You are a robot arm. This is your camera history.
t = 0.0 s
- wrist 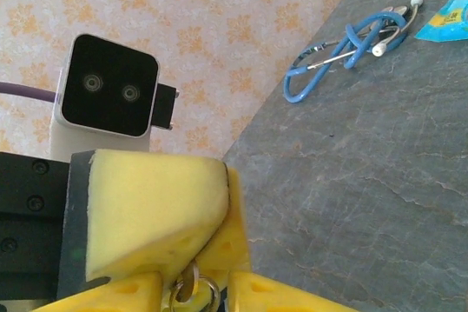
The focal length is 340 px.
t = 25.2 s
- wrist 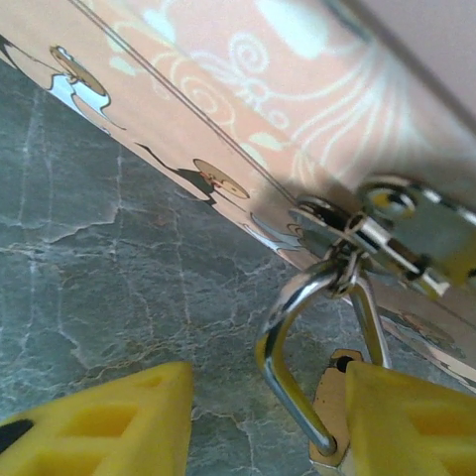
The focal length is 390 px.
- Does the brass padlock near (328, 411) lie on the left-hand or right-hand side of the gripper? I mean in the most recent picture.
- right
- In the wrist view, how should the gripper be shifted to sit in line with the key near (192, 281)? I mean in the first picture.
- left by 0.001 m, then up by 0.005 m
